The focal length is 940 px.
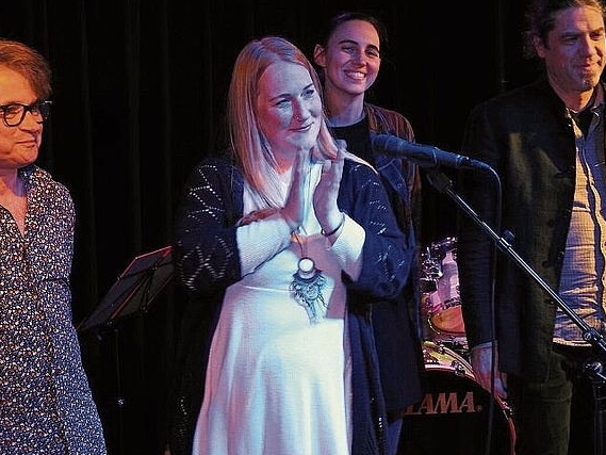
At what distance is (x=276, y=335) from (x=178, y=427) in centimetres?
29

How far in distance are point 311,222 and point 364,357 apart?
319 mm

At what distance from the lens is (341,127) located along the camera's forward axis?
2501 mm

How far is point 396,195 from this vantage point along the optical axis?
2.50 metres

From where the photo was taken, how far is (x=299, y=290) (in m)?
2.00

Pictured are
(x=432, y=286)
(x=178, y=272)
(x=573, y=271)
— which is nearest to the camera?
(x=178, y=272)

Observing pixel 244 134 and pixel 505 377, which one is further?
pixel 505 377

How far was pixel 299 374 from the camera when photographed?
199 centimetres

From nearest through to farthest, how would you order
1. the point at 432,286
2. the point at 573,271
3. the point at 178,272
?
the point at 178,272 → the point at 573,271 → the point at 432,286

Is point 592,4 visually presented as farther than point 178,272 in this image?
Yes

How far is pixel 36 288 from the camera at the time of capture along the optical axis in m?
2.00

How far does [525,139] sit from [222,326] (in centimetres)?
98

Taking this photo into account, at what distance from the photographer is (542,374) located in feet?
7.85

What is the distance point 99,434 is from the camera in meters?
2.12

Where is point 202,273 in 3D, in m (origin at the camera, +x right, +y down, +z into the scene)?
(-0.21, 0.09, 1.94)

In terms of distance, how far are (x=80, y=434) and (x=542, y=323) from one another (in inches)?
45.9

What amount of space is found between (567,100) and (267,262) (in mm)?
1040

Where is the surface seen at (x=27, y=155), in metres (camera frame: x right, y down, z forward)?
(-0.59, -0.15, 2.02)

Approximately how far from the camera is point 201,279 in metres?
1.95

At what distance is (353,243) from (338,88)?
0.69 metres

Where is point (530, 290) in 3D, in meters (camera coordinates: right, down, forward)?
(0.58, 0.16, 2.42)

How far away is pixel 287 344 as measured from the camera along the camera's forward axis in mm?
1986
